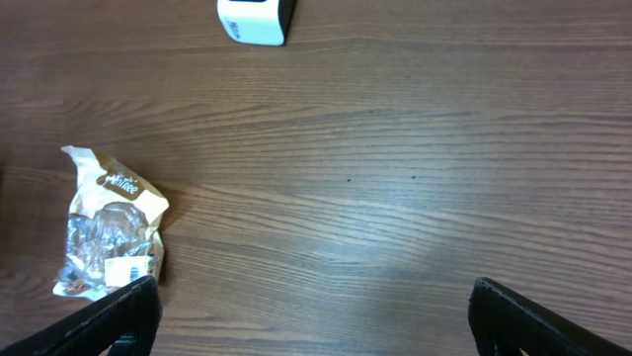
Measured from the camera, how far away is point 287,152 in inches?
16.82

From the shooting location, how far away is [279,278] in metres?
0.396

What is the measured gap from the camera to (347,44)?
1.442 ft

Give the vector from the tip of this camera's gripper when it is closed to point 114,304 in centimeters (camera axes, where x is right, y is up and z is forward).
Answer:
(-4.6, 0.5, -2.0)

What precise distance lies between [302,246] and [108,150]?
348mm

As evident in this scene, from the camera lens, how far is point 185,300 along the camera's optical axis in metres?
0.418

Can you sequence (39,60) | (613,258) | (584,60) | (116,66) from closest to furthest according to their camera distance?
(613,258) → (584,60) → (116,66) → (39,60)

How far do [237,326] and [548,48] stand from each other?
0.506 meters

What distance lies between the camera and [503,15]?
15.72 inches

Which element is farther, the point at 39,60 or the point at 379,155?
the point at 39,60

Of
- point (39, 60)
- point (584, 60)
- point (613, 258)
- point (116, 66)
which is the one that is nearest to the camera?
point (613, 258)

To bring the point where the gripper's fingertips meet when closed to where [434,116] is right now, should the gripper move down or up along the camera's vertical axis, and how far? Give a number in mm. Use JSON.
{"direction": "up", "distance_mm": 109}

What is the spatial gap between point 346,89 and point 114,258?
0.371 metres

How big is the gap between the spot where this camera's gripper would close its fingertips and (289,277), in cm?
31.3

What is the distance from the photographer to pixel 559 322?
65mm

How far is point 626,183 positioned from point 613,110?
0.082 m

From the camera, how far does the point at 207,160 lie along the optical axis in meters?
0.452

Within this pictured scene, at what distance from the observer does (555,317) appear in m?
0.067

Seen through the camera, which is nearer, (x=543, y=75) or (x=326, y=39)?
(x=543, y=75)

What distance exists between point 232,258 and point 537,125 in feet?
1.317

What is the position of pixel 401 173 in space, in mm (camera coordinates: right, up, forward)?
(107, 4, 388)

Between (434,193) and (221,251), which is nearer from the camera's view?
(434,193)

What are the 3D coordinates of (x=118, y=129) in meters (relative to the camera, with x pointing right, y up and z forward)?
(-0.305, 0.075, 0.501)

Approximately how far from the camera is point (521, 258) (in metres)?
0.341

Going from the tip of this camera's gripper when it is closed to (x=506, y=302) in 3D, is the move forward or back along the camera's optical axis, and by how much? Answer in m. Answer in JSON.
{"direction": "back", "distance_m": 0.018}

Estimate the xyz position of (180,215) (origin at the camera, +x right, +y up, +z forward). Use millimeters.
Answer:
(-185, -54, 445)

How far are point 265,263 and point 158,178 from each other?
0.675 ft
